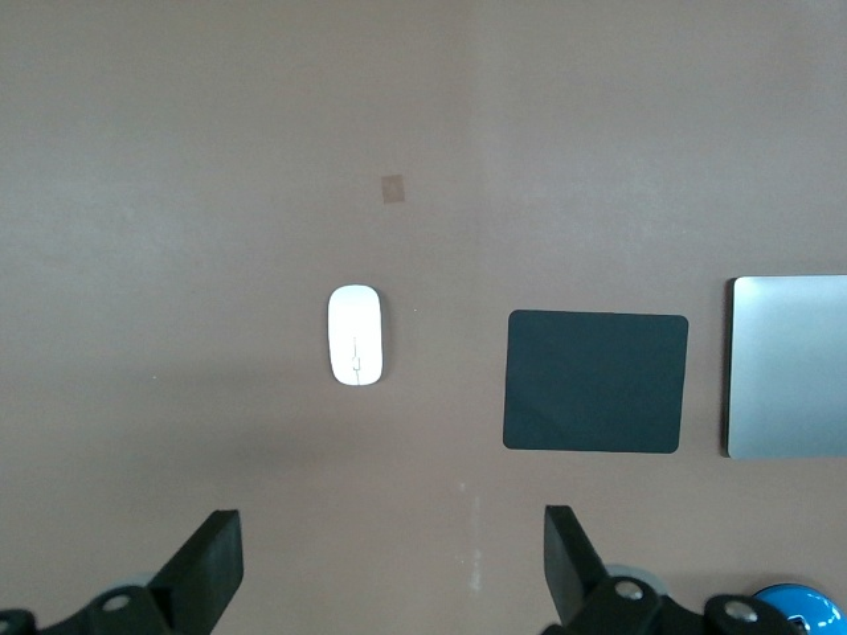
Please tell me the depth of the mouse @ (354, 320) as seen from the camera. 572 mm
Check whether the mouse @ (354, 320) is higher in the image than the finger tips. yes
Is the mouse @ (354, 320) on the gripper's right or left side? left
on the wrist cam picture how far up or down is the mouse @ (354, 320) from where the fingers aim up by 29 mm
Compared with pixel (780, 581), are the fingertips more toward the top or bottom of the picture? top
